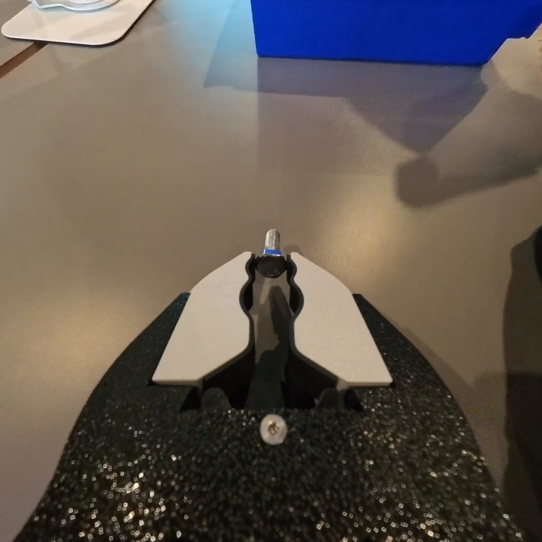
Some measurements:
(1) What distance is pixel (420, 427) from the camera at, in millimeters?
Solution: 54 mm
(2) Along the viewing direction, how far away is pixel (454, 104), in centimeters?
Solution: 23.9 cm
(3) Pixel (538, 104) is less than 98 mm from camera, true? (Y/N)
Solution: N
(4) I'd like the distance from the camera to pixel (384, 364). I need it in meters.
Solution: 0.068 m
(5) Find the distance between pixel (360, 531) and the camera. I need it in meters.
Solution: 0.038 m
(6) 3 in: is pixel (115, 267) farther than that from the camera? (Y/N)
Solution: Y
